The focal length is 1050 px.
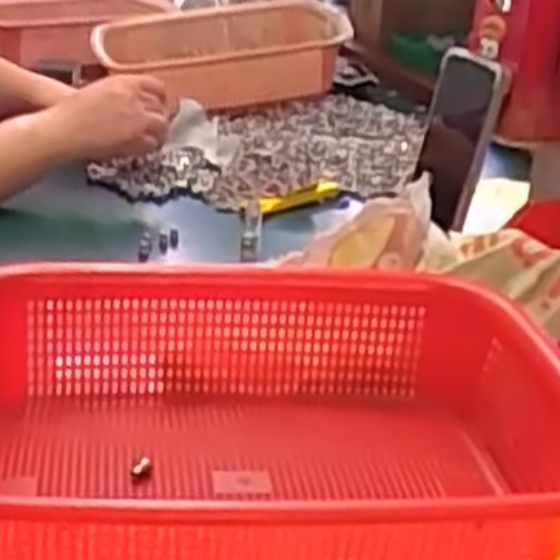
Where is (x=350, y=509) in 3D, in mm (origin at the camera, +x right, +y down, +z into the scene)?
(25, 80, 365)

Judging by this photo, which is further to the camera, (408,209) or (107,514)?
(408,209)

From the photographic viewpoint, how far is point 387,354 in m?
0.571

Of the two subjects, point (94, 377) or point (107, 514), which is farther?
point (94, 377)

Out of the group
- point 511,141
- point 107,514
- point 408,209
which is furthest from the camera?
point 511,141

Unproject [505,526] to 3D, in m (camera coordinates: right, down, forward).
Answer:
(0.087, 0.096, 0.410)

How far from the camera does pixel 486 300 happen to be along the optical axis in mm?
541

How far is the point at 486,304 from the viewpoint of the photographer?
21.25 inches

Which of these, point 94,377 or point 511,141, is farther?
point 511,141

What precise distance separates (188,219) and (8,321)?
0.407 m

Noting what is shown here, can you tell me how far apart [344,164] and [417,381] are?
474 millimetres

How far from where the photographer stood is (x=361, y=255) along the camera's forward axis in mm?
602

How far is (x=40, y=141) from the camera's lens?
35.49 inches

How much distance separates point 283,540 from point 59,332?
0.681ft

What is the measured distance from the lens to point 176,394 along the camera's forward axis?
1.811ft

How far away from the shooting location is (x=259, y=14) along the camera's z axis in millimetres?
1349

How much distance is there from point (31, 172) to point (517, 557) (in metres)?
0.611

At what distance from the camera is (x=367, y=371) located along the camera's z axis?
575mm

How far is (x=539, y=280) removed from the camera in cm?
58.0

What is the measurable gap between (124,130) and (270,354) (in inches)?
16.23

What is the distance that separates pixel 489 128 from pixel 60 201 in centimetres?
43.8

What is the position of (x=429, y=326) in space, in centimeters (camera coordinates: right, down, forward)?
(7.8, 2.5, 56.0)

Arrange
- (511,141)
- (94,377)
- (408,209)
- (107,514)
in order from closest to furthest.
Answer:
(107,514) < (94,377) < (408,209) < (511,141)
